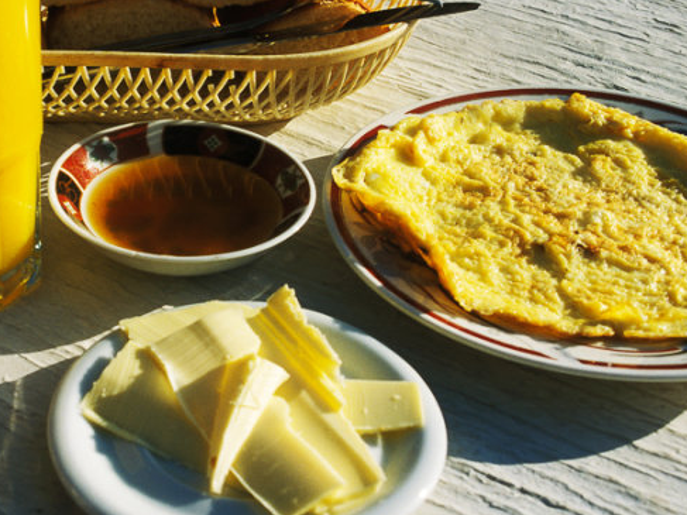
How long do you think the sliced butter on plate at column 251, row 402 is? Answer in a sentence.
Based on the photo, the length of the sliced butter on plate at column 251, row 402 is estimated at 9.4cm.
